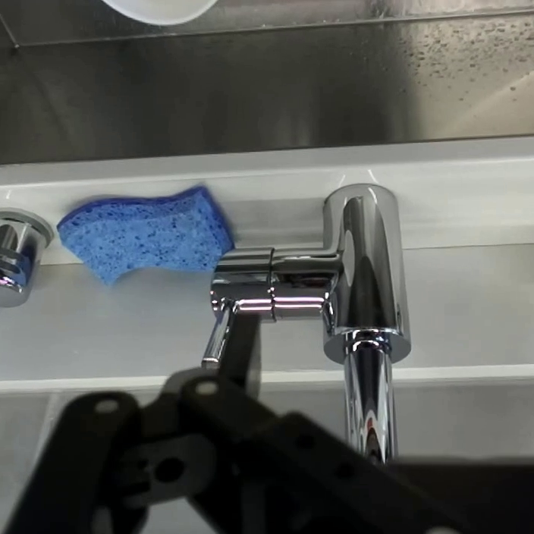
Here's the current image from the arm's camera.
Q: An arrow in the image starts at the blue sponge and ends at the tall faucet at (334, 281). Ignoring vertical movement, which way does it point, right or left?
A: right
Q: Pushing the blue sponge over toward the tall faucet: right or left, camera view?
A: right
